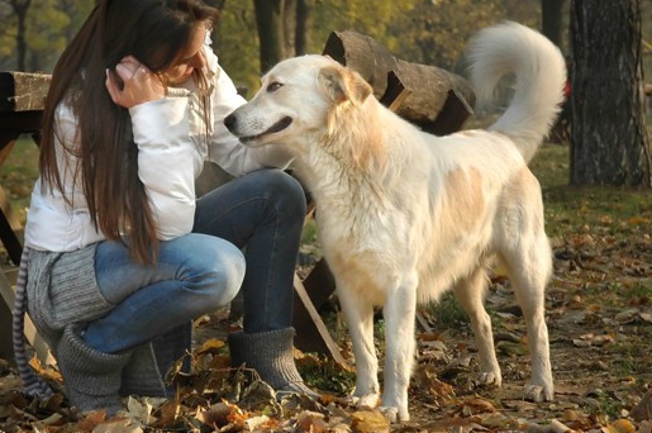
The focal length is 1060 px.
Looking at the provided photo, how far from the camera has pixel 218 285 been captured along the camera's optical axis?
146 inches

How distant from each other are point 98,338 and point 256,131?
37.2 inches

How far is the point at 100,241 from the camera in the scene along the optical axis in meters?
3.76

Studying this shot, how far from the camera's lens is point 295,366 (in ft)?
14.8

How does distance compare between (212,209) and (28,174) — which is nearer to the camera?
(212,209)

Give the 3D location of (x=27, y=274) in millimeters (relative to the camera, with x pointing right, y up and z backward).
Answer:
(-1082, -209, -3815)

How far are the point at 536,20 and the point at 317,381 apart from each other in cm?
3824

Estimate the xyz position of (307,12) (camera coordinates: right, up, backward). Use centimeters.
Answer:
(-54, 577, -3005)

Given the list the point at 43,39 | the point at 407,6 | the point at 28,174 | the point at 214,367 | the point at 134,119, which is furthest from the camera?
the point at 43,39

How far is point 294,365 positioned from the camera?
424 cm

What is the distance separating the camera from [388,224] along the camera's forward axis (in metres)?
4.05

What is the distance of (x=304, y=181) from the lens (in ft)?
13.9

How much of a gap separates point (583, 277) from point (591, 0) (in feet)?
16.4

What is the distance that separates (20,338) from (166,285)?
628 millimetres

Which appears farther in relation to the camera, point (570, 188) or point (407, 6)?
point (407, 6)

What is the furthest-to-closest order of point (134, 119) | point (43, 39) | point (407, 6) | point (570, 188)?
point (43, 39), point (407, 6), point (570, 188), point (134, 119)

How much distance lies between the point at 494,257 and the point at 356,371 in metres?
0.89

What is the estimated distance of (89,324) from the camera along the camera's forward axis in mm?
3807

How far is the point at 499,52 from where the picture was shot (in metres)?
5.00

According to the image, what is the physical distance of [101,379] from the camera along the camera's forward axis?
3.78 metres

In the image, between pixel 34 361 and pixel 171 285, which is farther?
pixel 34 361

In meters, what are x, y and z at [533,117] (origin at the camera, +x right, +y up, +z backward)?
(0.97, 0.46, -5.02)

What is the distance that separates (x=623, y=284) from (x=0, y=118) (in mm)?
4103
